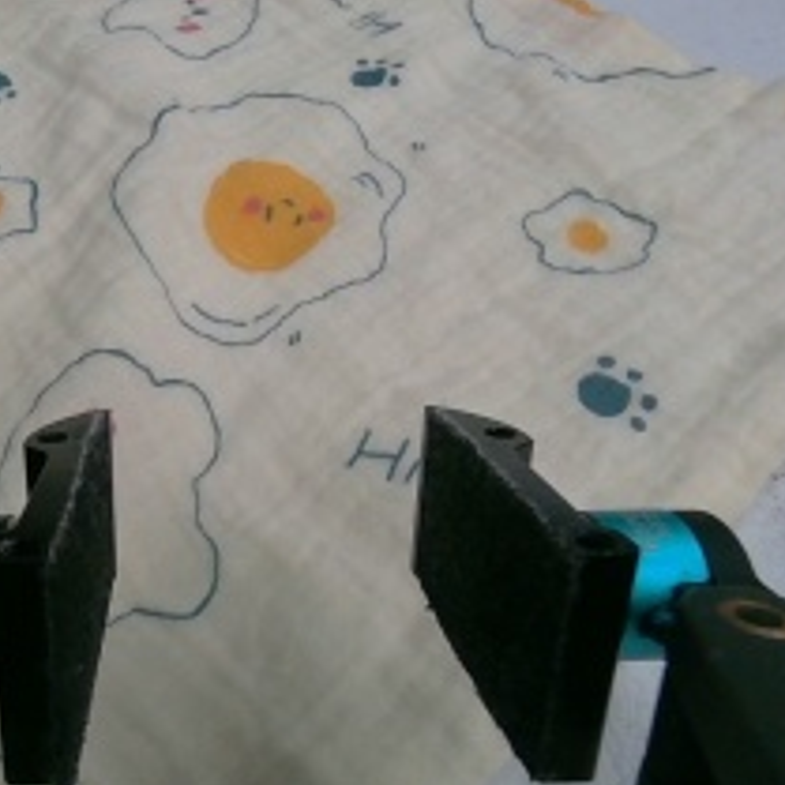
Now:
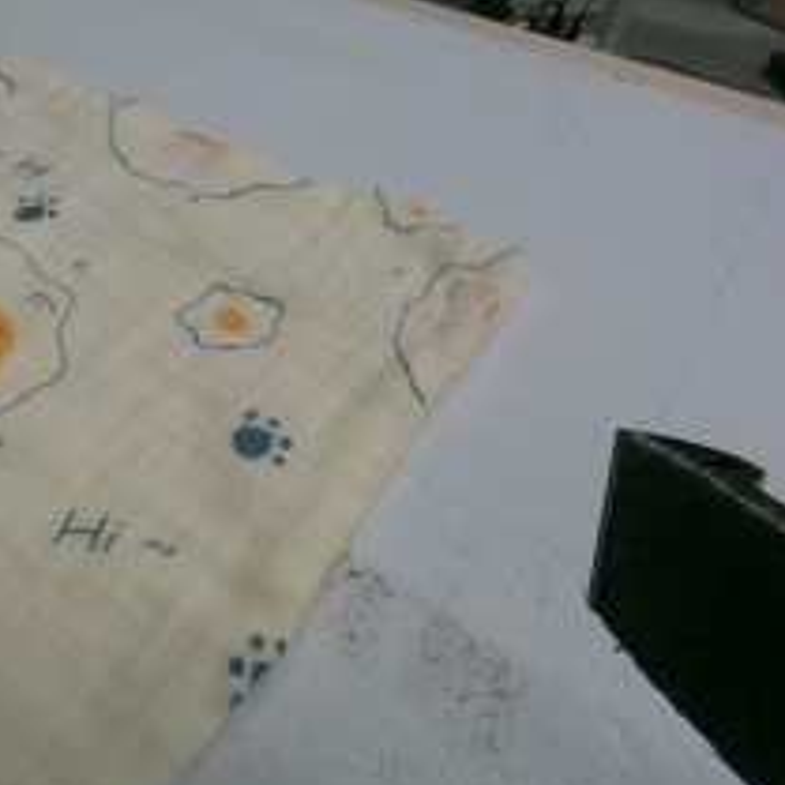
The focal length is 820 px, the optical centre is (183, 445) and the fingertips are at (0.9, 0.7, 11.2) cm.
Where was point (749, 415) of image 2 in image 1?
out of view
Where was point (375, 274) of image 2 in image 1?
[783, 198]
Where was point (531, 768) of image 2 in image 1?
out of view
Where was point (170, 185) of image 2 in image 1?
[534, 58]
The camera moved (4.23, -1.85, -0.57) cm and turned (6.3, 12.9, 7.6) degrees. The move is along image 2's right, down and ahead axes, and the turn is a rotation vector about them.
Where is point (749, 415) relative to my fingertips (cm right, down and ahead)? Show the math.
Match in image 1: out of view, so can't triangulate
Depth ~ 21.2 cm
Right of the camera ~ 14.8 cm
Down from the camera ~ -0.8 cm
Offset = (right, down, depth) - fingertips = (14.8, -0.8, 21.2) - (0.9, 0.7, 11.2) = (13.9, -1.5, 10.0) cm
Would closing now pinch that exact spot? no
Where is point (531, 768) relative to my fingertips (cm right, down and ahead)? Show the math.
Match in image 1: out of view, so can't triangulate
Depth ~ 15.1 cm
Right of the camera = (x - centre x) * depth / focal length = (531 - 183) * 15.1 / 820 = 6.4 cm
Down from the camera = (y - centre y) * depth / focal length = (768 - 445) * 15.1 / 820 = 5.9 cm
Offset = (right, down, depth) - fingertips = (6.4, 5.9, 15.1) - (0.9, 0.7, 11.2) = (5.5, 5.2, 3.9) cm
Would closing now pinch that exact spot? no
